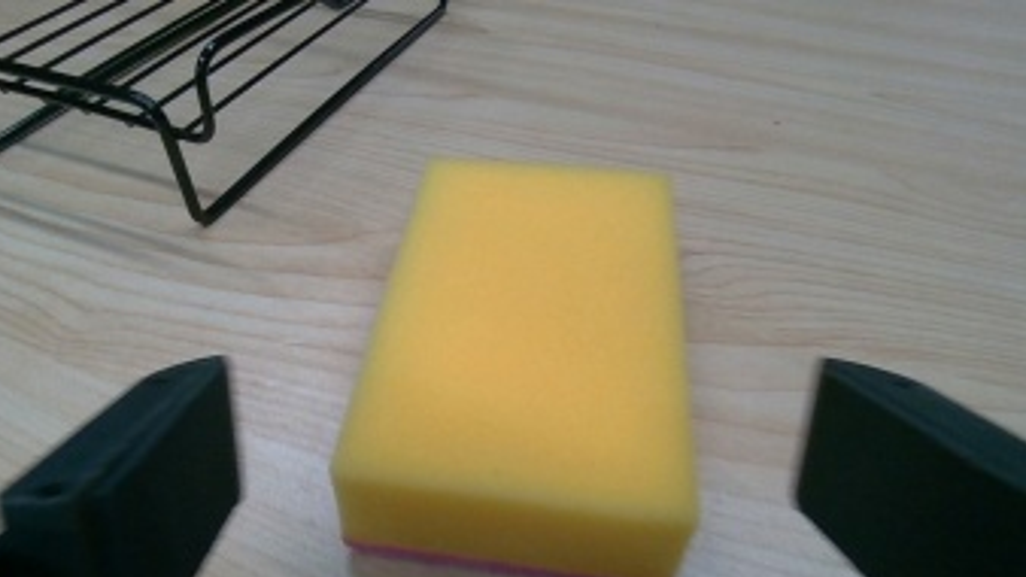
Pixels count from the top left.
i wonder if the sponge is wider than 30 millimeters
Write 1 for yes and 0 for no.
Answer:
1
How far does the rack lie from the point of view of this shot? In mm, please. A rough figure will do. Tell me briefly.
Answer:
Somewhere near 318 millimeters.
Depth estimate for the sponge, please. In mm, please. A rough figure will do. Tell me briefly.
Answer:
Around 122 millimeters.
